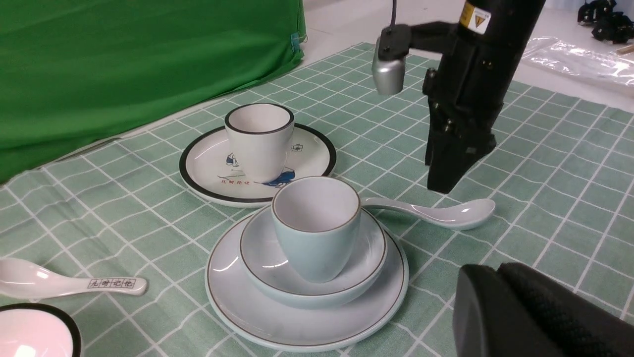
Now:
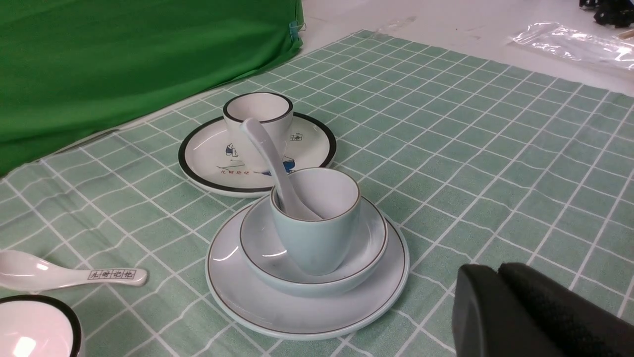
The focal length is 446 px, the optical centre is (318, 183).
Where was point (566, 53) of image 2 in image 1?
[565, 68]
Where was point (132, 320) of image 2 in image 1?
[131, 330]
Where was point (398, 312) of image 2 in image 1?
[397, 325]
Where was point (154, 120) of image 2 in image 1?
[155, 129]
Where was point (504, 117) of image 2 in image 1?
[503, 130]
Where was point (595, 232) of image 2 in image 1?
[592, 247]
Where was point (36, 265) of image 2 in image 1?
[37, 272]
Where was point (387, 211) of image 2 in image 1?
[386, 223]
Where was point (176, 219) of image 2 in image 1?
[176, 228]
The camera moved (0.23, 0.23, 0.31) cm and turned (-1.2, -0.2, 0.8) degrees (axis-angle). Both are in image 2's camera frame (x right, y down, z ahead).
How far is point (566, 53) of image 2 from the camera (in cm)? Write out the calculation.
In image 1: (565, 68)
Lens distortion: small
Corrected for the turn = (565, 68) rotated by (1.2, 0.2, -0.8) degrees = (567, 54)
Disparity in x = 567 - 566 = 1 px, too small to triangulate
Depth: about 84.5 cm
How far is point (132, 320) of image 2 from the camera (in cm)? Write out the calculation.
In image 1: (131, 330)
Lens distortion: small
Corrected for the turn = (131, 330) rotated by (1.2, 0.2, -0.8) degrees = (136, 322)
Disparity in x = 136 - 132 = 4 px, too small to triangulate
Depth: about 36.9 cm
